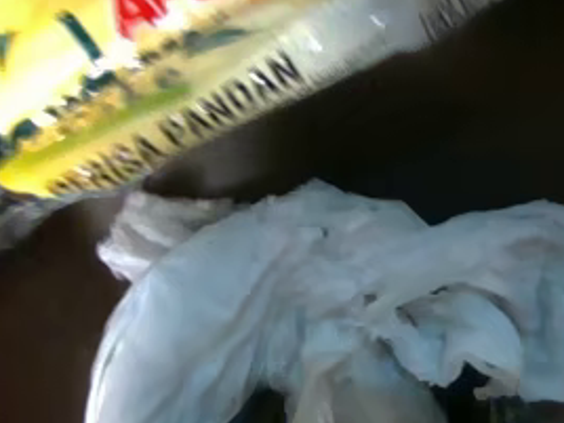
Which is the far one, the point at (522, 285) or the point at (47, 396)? The point at (47, 396)
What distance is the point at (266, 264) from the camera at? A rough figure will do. About 9 centimeters
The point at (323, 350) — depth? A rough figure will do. About 9 centimeters
